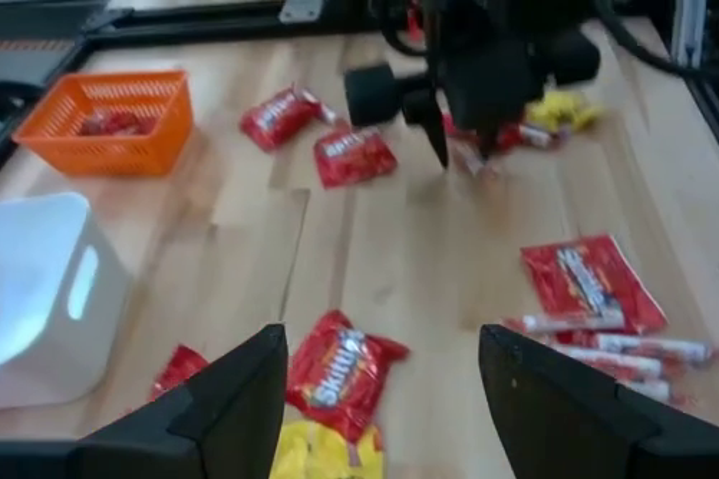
- If the camera stays put, does the white bin at (20,251) need to go right or left to end up horizontally centred?
= right
- Pretend the robot grabs the white bin at (20,251) and brings it to the red sweet at (353,155). Does the gripper carry it left or right in the frame?
= right
- Compared with the red candy packet at (343,357), which side is the white bin at (20,251) on in the image, left or right?
= left
- When the red candy packet at (343,357) is moved to the white bin at (20,251), is the motion up or down in the image?
= up
